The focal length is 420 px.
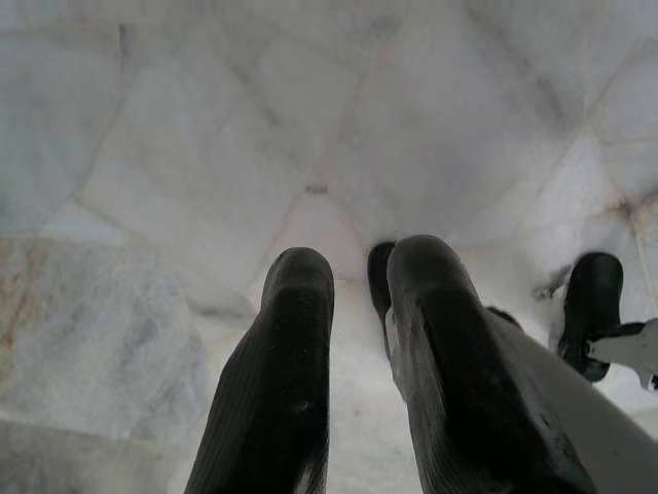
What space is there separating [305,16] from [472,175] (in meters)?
0.343

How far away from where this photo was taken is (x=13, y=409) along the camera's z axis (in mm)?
697

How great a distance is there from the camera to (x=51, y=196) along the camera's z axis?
669 mm

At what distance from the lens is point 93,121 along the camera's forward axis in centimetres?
65.6

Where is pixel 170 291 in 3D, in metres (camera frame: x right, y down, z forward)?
(-0.260, 0.074, 0.666)

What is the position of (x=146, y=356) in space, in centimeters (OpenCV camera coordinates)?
(-30.3, 18.1, 67.7)

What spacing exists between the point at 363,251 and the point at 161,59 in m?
0.430

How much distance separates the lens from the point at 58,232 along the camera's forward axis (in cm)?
67.2

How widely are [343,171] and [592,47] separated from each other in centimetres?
40.3

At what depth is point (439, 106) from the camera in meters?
0.619

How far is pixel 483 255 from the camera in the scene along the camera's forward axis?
63.1 cm

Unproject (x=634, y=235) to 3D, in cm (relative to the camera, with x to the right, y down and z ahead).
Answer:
(45.1, -1.5, 61.8)

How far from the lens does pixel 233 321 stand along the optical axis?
0.664 meters

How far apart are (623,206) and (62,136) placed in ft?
2.865

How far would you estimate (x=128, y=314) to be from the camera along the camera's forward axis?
26.50 inches

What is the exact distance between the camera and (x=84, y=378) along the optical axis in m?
0.685

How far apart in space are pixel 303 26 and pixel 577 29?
39.9 cm

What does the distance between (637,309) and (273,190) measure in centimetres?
58.0
